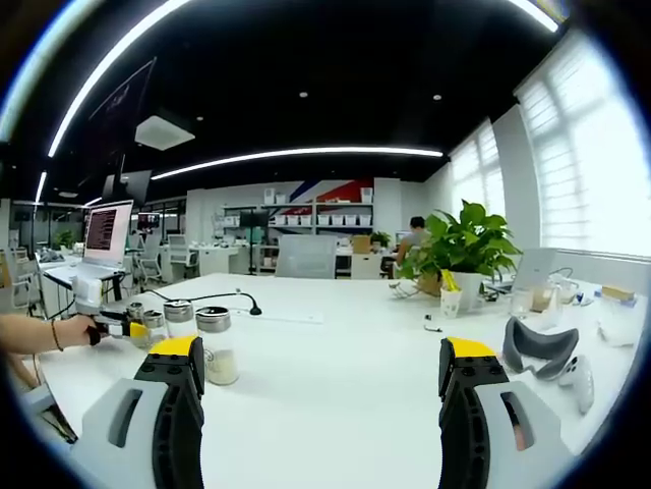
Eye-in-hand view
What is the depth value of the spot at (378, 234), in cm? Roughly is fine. It's roughly 325cm from the lens.
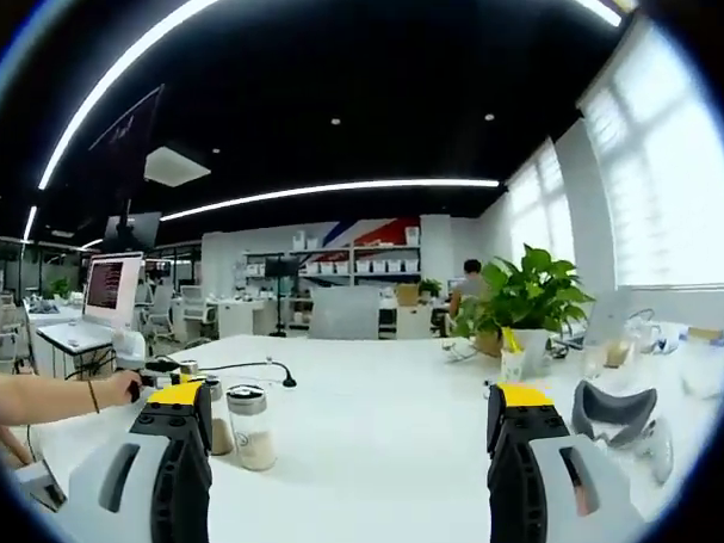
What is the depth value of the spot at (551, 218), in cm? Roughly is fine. It's roughly 247cm from the lens.
